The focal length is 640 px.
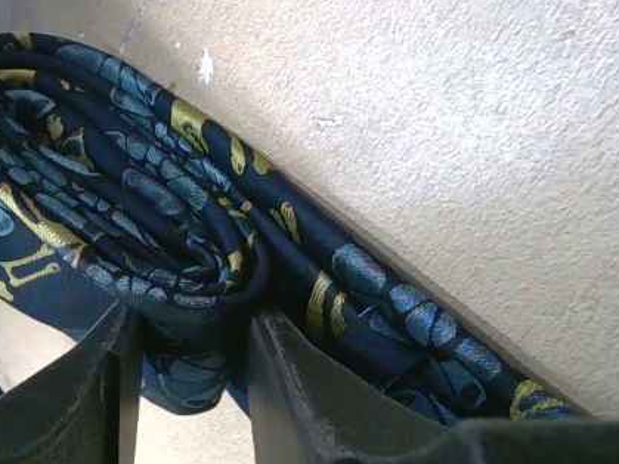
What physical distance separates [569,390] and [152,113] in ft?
0.344

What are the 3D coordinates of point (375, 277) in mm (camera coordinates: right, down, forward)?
(12, 8, 124)

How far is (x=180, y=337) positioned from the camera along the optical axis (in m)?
0.131

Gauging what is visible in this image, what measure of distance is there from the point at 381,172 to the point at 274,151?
2.7 centimetres

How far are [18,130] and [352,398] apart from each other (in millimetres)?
104

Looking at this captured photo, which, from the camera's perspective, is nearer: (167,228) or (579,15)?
(579,15)

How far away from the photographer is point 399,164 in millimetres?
120

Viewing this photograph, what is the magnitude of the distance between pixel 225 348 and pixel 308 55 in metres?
0.062

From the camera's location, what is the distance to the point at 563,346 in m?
0.110

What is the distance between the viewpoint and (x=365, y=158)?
0.125m

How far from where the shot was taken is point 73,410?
3.04 inches

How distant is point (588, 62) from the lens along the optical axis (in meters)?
0.096

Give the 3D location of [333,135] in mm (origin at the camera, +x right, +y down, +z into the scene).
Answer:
(4, -19, 128)

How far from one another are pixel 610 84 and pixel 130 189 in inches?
3.79

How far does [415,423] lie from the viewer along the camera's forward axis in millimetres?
80

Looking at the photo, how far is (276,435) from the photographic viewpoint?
9.2 cm

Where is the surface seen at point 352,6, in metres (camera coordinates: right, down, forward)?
(0.007, -0.040, 0.117)

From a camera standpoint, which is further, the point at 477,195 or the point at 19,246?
the point at 19,246

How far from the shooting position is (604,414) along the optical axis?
0.358 ft

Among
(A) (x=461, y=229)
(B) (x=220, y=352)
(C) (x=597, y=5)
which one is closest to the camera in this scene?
(C) (x=597, y=5)

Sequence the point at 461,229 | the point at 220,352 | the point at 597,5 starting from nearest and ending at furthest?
the point at 597,5
the point at 461,229
the point at 220,352

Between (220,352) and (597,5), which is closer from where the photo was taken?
(597,5)

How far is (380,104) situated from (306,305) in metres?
0.042
